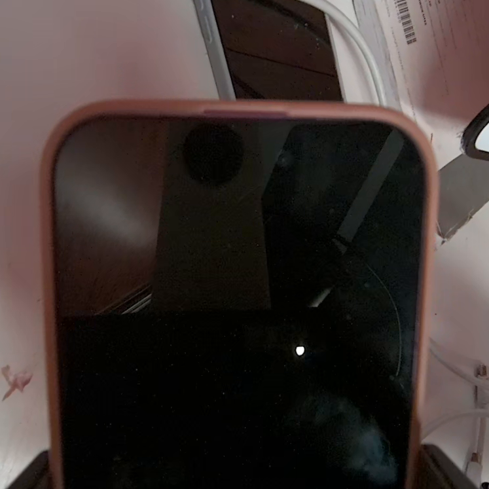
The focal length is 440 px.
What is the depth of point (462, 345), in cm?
32.0
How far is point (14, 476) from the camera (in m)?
0.15
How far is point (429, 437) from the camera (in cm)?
29.5
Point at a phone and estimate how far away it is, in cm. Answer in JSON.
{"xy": [239, 233], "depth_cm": 7.9}
